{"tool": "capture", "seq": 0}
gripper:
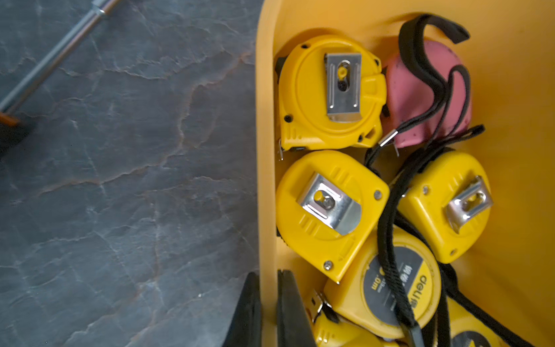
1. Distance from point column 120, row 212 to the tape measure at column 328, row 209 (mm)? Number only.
118
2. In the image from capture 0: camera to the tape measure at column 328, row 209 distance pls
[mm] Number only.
122
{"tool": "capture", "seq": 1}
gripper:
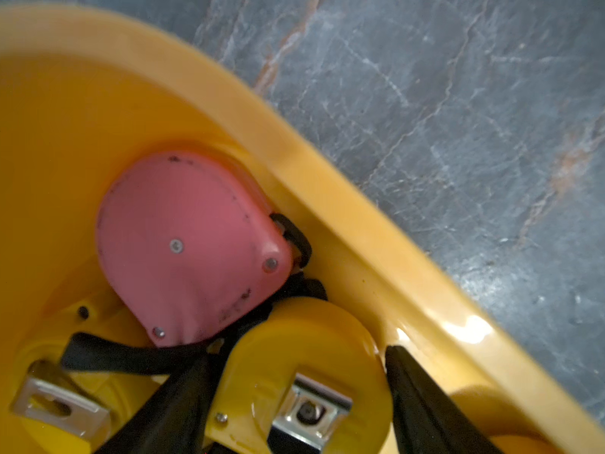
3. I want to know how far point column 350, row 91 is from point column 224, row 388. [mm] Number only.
101
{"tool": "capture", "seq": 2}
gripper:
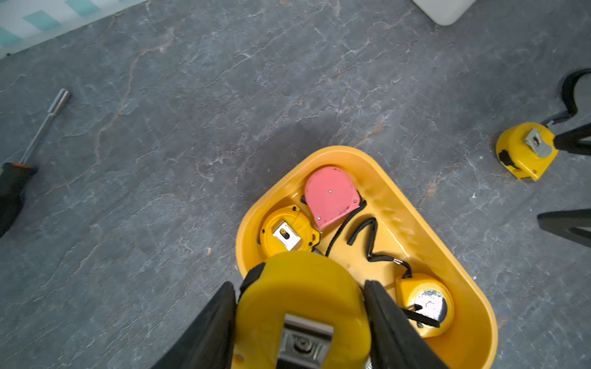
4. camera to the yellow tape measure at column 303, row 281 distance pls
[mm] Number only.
75
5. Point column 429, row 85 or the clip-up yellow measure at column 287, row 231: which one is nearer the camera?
clip-up yellow measure at column 287, row 231
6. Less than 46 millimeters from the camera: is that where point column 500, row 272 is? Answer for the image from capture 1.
Nope
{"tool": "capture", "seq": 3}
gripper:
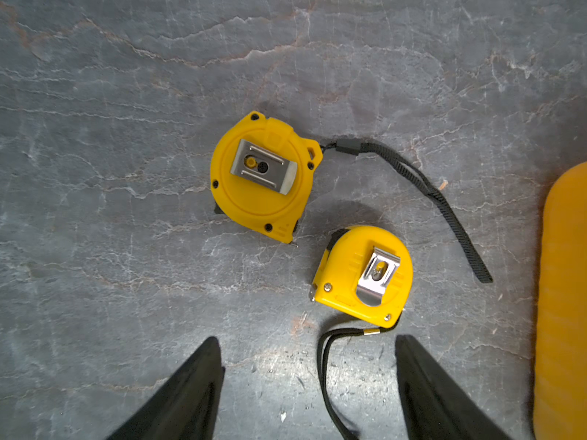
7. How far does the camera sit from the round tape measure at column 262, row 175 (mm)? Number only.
136
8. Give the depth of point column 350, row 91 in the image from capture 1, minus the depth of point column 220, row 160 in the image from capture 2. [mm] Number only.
-179
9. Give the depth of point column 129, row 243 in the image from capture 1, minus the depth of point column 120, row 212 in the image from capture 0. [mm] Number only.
-48
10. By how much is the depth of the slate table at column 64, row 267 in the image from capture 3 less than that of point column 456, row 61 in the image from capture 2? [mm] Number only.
121
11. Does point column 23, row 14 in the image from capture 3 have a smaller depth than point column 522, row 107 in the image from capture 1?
Nope
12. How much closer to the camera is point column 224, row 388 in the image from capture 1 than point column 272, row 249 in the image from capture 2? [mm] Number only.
152
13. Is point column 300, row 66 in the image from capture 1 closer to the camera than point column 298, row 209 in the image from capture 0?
Yep
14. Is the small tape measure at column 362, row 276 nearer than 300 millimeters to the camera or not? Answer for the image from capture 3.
Yep
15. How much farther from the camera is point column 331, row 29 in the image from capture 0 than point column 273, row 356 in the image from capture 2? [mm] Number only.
43
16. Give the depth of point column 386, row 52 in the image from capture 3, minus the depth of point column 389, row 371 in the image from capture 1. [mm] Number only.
80
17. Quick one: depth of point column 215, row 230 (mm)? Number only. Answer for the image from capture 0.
136
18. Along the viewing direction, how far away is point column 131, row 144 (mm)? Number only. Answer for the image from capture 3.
158
